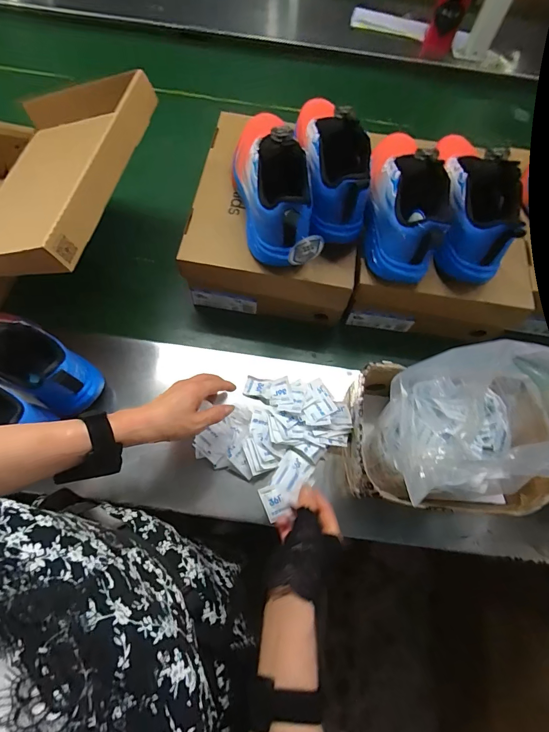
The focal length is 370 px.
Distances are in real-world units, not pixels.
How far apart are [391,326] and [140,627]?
539 millimetres

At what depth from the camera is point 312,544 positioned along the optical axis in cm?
36.8

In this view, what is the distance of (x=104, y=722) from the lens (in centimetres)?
16.4

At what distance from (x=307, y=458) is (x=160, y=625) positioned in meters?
0.312

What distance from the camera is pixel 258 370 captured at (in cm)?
56.3

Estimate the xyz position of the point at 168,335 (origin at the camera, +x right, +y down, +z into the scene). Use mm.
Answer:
(-175, -51, 608)

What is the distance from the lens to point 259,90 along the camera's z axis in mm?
1020

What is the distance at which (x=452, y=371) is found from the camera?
476 millimetres

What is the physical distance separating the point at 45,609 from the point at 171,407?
241 millimetres

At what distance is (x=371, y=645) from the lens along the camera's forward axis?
0.971 metres

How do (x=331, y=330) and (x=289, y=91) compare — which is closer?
(x=331, y=330)

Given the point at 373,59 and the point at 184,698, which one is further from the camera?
the point at 373,59

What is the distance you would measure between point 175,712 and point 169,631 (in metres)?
0.041

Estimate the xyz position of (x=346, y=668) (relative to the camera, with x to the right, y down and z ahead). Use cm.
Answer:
(18.7, 78.3, 95.4)

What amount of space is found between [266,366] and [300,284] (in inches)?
5.26

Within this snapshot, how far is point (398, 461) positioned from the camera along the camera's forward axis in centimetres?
44.5

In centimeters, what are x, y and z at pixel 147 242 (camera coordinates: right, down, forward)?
(-21.8, -21.2, 63.3)

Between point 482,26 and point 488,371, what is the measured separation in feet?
2.885

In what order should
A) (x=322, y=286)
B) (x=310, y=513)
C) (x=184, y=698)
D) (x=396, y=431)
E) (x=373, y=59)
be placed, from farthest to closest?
(x=373, y=59)
(x=322, y=286)
(x=396, y=431)
(x=310, y=513)
(x=184, y=698)

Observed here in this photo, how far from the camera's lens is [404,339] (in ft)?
2.121

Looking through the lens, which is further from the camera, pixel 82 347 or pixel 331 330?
pixel 331 330

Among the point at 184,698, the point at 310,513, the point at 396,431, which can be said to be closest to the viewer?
the point at 184,698

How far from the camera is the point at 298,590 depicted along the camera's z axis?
0.336 metres
